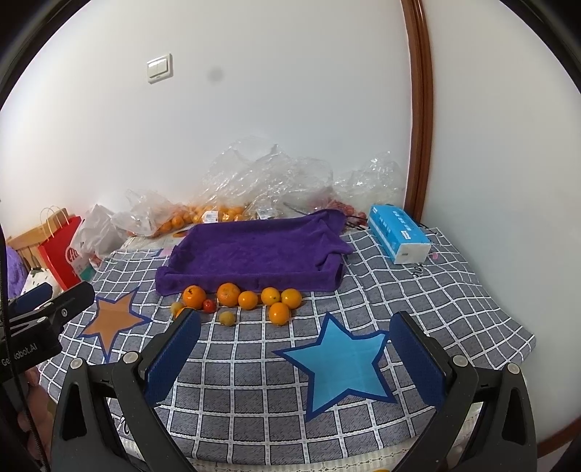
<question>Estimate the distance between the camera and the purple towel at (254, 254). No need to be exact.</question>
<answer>It's about 0.49 m away.</answer>
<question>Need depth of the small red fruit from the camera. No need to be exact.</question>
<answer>I'd say 0.35 m.</answer>
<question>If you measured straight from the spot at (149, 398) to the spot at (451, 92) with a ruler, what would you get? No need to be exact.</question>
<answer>Somewhere around 0.75 m.</answer>
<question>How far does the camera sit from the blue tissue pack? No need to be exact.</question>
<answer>About 0.41 m from the camera.</answer>
